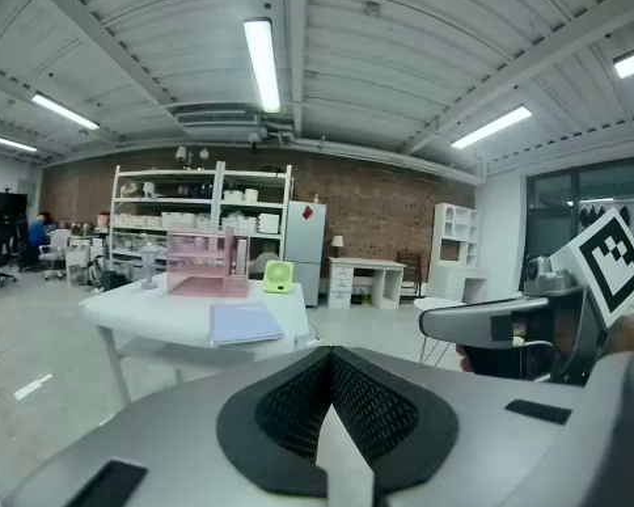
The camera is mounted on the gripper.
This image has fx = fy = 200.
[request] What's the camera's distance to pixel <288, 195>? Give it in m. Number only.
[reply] 2.79
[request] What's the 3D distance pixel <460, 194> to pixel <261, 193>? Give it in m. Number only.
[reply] 3.90
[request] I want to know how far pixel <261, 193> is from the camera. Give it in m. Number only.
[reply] 3.16
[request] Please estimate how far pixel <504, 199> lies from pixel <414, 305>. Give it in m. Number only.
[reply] 2.62
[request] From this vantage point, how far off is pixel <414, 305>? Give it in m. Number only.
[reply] 3.16
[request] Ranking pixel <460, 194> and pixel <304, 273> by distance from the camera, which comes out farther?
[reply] pixel <460, 194>
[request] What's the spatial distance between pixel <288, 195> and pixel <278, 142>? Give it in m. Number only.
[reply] 1.06
